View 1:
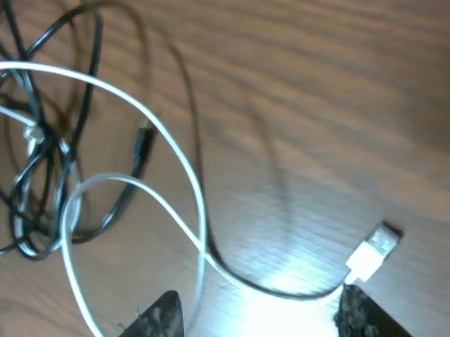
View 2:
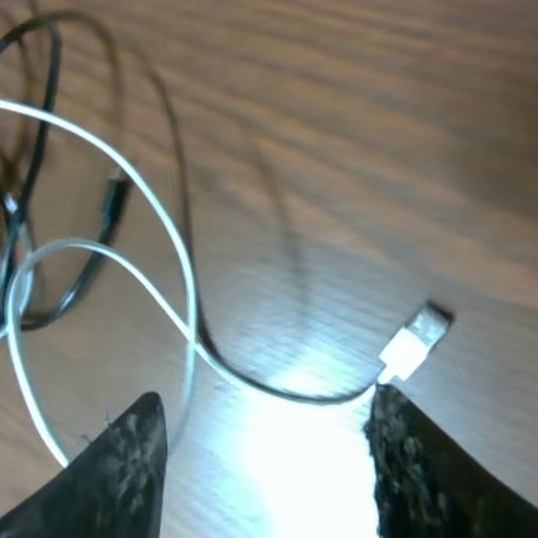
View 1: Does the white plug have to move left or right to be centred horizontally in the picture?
Left.
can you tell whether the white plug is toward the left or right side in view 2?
Right.
